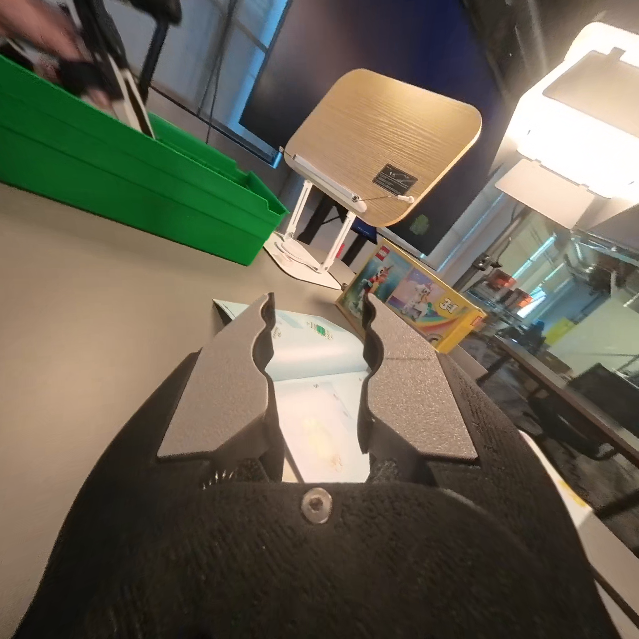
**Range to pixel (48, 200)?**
About 269 millimeters

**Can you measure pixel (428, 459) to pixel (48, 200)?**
About 392 millimeters

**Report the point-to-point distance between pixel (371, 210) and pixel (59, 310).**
About 424 millimeters

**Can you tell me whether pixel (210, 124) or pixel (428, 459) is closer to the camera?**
Pixel (428, 459)

